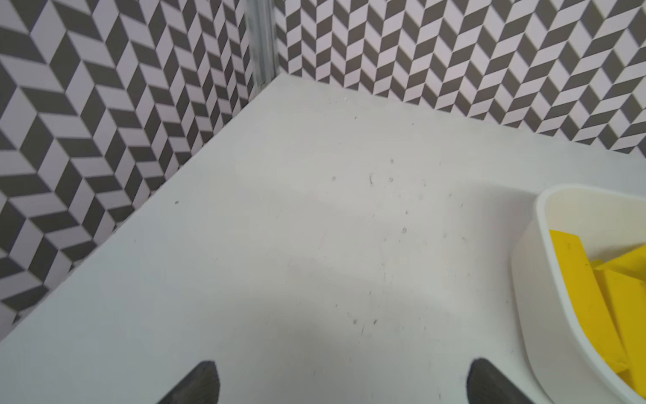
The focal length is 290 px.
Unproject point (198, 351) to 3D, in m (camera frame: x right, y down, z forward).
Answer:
(-0.084, 0.095, 0.194)

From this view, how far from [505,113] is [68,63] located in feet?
1.661

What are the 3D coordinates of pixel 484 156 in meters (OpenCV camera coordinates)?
(0.205, -0.054, 0.363)

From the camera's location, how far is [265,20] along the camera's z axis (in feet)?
1.402

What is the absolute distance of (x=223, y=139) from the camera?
343 millimetres

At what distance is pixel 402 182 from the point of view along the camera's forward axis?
31.4 centimetres

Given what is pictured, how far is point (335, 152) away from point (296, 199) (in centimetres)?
8.5

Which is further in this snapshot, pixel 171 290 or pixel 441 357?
pixel 171 290

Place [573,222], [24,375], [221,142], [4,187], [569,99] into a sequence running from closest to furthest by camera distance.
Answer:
[24,375], [4,187], [573,222], [221,142], [569,99]

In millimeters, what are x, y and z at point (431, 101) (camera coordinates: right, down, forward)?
(168, -144, 440)

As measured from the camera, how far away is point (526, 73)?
0.381 meters

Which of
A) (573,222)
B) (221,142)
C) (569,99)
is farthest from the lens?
(569,99)

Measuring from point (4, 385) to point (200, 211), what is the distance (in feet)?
0.513

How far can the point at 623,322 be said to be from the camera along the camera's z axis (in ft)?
0.602

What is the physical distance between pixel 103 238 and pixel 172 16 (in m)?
0.232

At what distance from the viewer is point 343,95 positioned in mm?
432

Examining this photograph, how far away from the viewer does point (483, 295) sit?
0.753 ft

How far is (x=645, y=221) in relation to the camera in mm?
233

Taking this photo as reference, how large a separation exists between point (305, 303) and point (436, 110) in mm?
348

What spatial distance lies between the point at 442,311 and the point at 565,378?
76mm

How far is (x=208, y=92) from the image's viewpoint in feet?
1.288

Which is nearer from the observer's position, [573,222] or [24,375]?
[24,375]

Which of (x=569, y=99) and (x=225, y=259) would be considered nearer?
(x=225, y=259)
